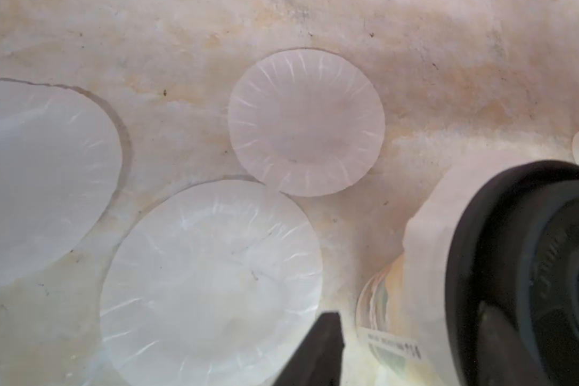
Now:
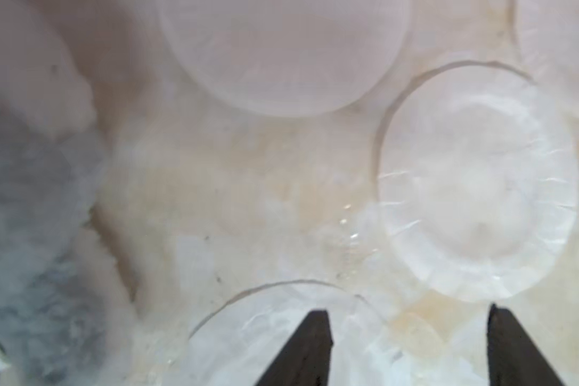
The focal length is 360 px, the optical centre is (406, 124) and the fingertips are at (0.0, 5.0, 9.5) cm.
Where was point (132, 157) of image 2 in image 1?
out of view
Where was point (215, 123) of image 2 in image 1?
out of view
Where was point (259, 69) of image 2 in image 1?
out of view
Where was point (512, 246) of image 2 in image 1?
[266, 330]
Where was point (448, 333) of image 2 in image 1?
out of view
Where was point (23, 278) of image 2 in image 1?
out of view
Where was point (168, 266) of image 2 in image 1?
out of view
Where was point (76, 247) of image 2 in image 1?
out of view
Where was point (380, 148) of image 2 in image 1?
[103, 287]
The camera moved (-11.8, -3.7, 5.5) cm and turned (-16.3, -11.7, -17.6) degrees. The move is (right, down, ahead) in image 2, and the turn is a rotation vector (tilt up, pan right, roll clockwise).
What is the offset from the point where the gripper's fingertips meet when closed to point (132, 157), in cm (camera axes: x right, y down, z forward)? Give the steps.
In image 1: out of view, so can't triangulate
Estimated depth ≈ 16.1 cm
Right of the camera = (x − centre x) × depth / focal length = (132 − 406) × 16.1 / 360 = -12.3 cm
Down from the camera = (y − centre y) × depth / focal length = (157 − 124) × 16.1 / 360 = 1.5 cm
From the fingertips = (right, down, depth) − fingertips = (-12.3, 1.5, 16.1) − (0.0, 5.0, 9.5) = (-12.3, -3.5, 6.6) cm
Is that point where the fingertips would close? no
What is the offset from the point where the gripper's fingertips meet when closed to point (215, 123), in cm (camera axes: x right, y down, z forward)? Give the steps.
In image 1: out of view, so can't triangulate
Estimated depth ≈ 17.0 cm
Right of the camera = (x − centre x) × depth / focal length = (215 − 406) × 17.0 / 360 = -9.0 cm
Down from the camera = (y − centre y) × depth / focal length = (123 − 124) × 17.0 / 360 = 0.0 cm
From the fingertips = (right, down, depth) − fingertips = (-9.0, 0.0, 17.0) − (0.0, 5.0, 9.5) = (-9.0, -5.0, 7.5) cm
Is that point where the fingertips would close? no
